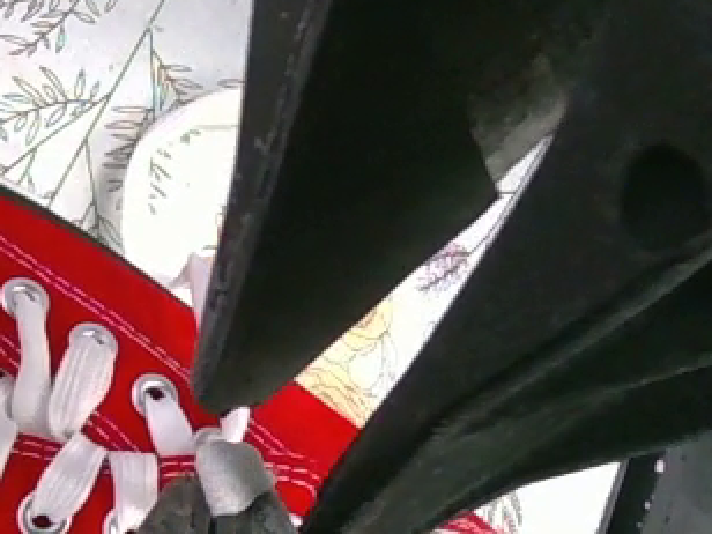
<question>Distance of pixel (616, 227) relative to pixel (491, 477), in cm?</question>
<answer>5.4 cm</answer>
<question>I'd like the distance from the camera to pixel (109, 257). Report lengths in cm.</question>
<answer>21.5 cm</answer>
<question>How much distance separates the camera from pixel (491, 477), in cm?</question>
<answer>12.5 cm</answer>
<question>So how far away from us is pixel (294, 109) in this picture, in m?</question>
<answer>0.109 m</answer>
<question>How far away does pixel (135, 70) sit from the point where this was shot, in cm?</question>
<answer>26.8 cm</answer>
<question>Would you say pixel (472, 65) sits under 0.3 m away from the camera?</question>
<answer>yes</answer>
